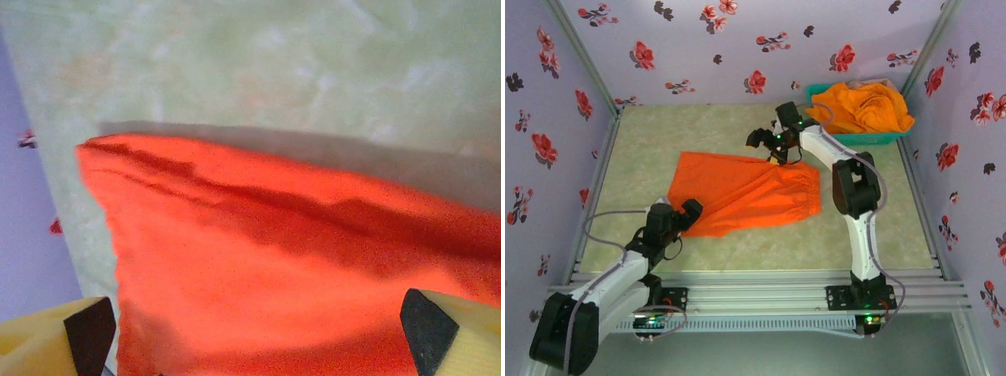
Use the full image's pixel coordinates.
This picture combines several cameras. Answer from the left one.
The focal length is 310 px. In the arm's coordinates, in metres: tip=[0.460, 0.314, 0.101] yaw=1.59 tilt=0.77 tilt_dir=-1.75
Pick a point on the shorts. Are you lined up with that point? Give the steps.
Shorts: at (313, 266)
Spot straight below the gripper: (354, 236)
Offset right in the image ≈ -0.016 m
Offset up in the image ≈ -0.018 m
Image right, in the arm's axes = (cos(yaw), sin(yaw)) = (cos(1.59), sin(1.59)) = (-0.019, 1.000)
Image up, in the arm's axes = (-sin(yaw), cos(yaw)) = (-1.000, -0.019)
Move = offset right * image right + offset up * image up = -0.016 * (-0.019, 1.000) + (-0.018) * (-1.000, -0.019) = (0.018, -0.016) m
Target = tip + move = (0.460, 0.314) + (0.018, -0.016) = (0.478, 0.298) m
Length of the move = sqrt(0.018^2 + (-0.016)^2) = 0.024 m
Lined up (within 0.02 m)? 0.024 >= 0.02, so no
